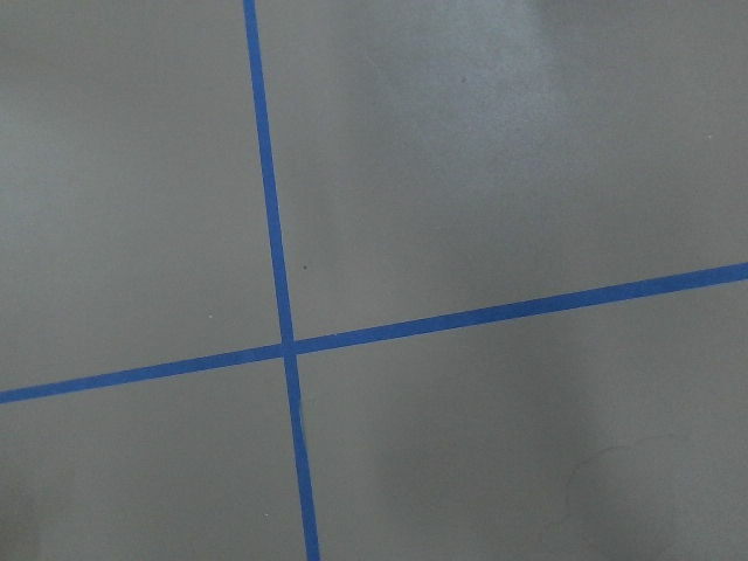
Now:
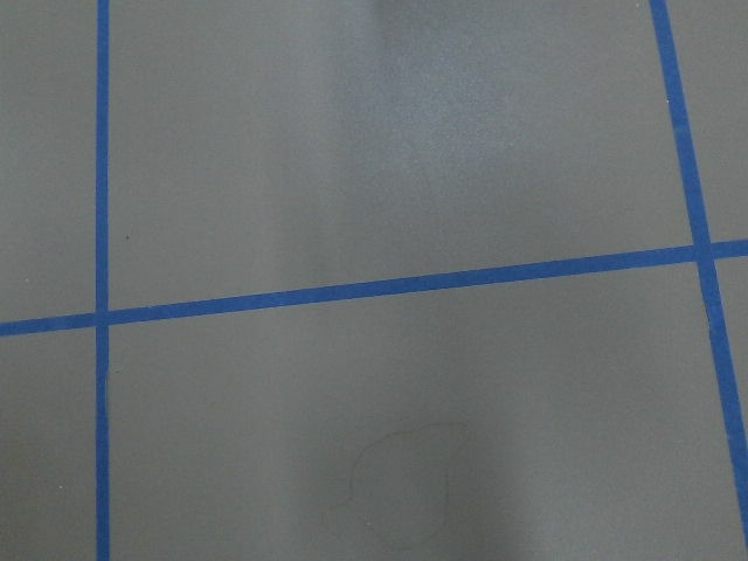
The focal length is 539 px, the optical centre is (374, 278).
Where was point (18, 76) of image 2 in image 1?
[177, 119]
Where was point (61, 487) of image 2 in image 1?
[267, 515]
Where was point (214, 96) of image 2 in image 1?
[376, 118]
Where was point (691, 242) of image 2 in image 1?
out of view
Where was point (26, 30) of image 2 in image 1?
[179, 73]
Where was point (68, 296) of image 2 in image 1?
[252, 329]
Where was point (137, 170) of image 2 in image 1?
[306, 200]
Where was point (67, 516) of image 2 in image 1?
[276, 542]
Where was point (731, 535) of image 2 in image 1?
out of view
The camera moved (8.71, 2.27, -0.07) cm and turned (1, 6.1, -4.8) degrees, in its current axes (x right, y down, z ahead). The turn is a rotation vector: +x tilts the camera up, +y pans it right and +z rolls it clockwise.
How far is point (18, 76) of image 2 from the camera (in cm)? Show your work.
Same point in image 1: (177, 119)
Lens distortion: small
Corrected for the turn = (177, 119) rotated by (-1, -6.1, 4.8) degrees = (125, 103)
Parallax in x = 125 − 18 = 107 px
Pixels from centre = 125 − 374 = -249 px
Depth = (focal length × move right − pixels from centre × move ahead) ÷ parallax = (539 × 8.71 − (-249) × (-0.07)) ÷ 107 = (4694.69 − 17.43) ÷ 107 = 4677.26 ÷ 107 = 43.7 cm
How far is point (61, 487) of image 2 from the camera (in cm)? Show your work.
Same point in image 1: (267, 515)
Lens distortion: small
Corrected for the turn = (267, 515) rotated by (-1, -6.1, 4.8) degrees = (184, 521)
Parallax in x = 184 − 61 = 123 px
Pixels from centre = 184 − 374 = -190 px
Depth = (focal length × move right − pixels from centre × move ahead) ÷ parallax = (539 × 8.71 − (-190) × (-0.07)) ÷ 123 = (4694.69 − 13.3) ÷ 123 = 4681.39 ÷ 123 = 38.1 cm
